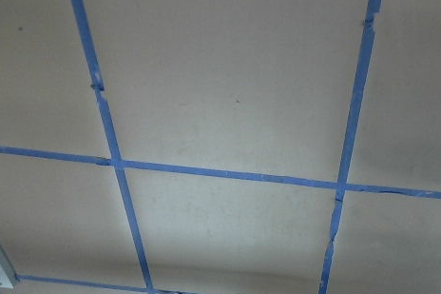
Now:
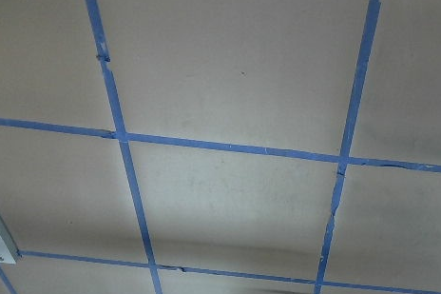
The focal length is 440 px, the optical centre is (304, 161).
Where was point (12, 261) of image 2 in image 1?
[10, 285]
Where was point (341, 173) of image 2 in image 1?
[339, 200]
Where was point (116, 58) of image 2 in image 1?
[110, 87]
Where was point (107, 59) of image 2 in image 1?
[102, 88]
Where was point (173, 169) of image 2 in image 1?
[169, 196]
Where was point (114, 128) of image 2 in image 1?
[109, 156]
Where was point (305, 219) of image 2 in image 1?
[304, 245]
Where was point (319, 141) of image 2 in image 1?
[316, 168]
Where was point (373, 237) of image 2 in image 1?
[373, 263]
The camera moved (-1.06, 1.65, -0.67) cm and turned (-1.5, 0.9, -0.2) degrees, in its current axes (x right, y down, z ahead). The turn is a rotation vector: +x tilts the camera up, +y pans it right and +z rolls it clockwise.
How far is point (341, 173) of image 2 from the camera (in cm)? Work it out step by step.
Match in image 1: (339, 200)
Lens distortion: small
Without the rotation = (339, 200) rotated by (1.5, -0.9, 0.2) degrees = (332, 188)
Disparity in y = 188 - 173 = 15 px
Pixels from centre = 188 - 161 = 27 px
Depth = (focal length * move down - pixels from centre * move ahead) / disparity = (440 * 1.65 - 27 * (-0.67)) / 15 = (726 - (-18.09)) / 15 = 744.09 / 15 = 49.6 cm
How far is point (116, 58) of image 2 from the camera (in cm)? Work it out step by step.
Match in image 1: (110, 87)
Lens distortion: small
Without the rotation = (110, 87) rotated by (1.5, -0.9, 0.2) degrees = (101, 74)
Disparity in y = 74 - 58 = 16 px
Pixels from centre = 74 - 161 = -87 px
Depth = (focal length * move down - pixels from centre * move ahead) / disparity = (440 * 1.65 - (-87) * (-0.67)) / 16 = (726 - 58.29) / 16 = 667.71 / 16 = 41.7 cm
